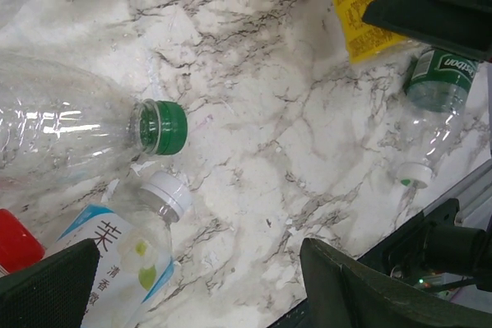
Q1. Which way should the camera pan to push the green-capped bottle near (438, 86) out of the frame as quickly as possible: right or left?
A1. left

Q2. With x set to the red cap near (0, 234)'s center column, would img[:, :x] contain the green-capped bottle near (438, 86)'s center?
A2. no

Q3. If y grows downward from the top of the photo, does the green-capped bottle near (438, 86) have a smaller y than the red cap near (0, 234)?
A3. yes

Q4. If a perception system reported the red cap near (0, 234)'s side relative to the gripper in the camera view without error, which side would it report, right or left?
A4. left

